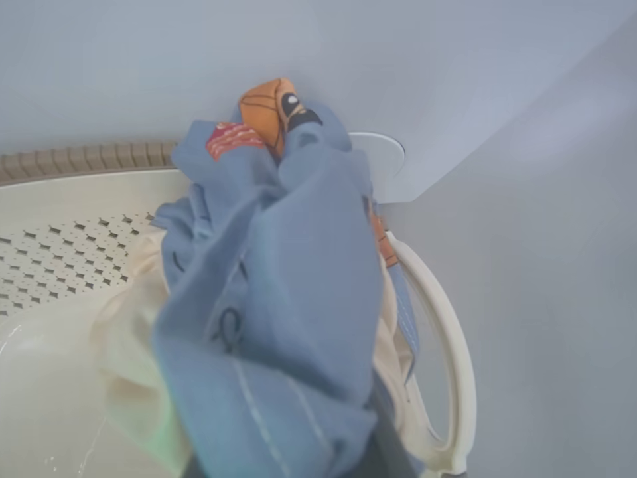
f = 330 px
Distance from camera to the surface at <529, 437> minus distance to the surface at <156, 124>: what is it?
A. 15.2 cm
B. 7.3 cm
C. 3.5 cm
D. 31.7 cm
A
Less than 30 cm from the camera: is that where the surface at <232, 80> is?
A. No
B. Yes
B
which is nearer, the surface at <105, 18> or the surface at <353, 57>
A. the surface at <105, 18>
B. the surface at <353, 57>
A
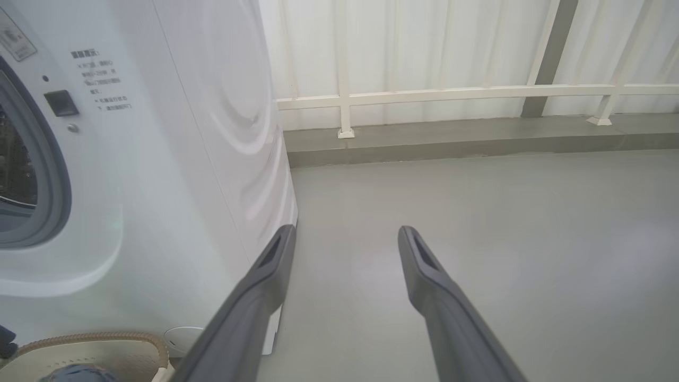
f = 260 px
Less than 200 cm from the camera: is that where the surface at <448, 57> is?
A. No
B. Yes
B
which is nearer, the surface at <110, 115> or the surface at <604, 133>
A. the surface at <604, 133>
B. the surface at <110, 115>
B
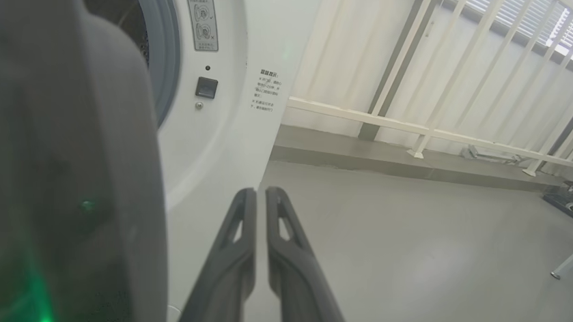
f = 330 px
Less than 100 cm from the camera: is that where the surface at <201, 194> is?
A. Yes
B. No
A
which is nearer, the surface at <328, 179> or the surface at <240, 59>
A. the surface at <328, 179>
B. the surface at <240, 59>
B
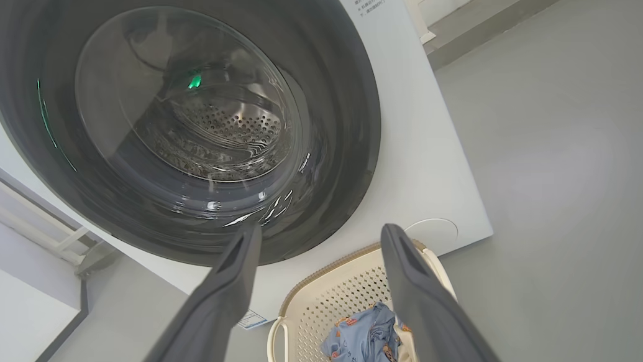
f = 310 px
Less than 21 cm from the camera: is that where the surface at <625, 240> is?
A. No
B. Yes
A
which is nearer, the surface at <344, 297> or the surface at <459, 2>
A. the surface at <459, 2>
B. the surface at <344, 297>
B
